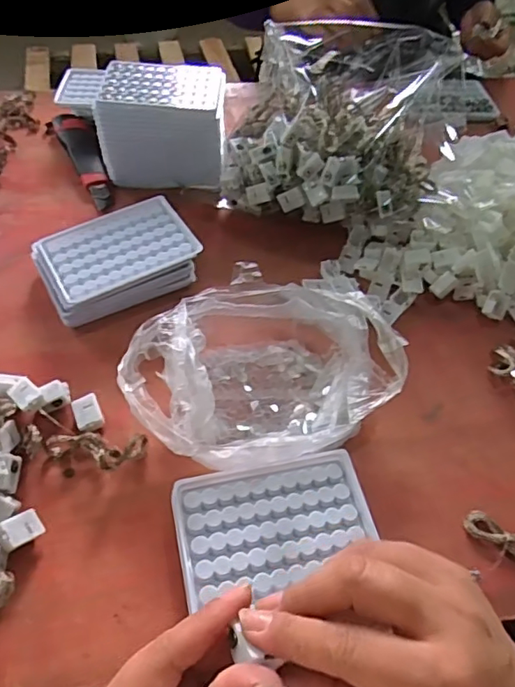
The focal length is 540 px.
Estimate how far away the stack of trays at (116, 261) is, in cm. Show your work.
Endpoints: (45, 289), (193, 233)
Actual span ≈ 15.0 cm
Span in the image = √((193 - 45)² + (289 - 233)²) = 158 px
Depth = focal length × actual span / span in the image = 540 × 15.0 / 158 = 51.3 cm
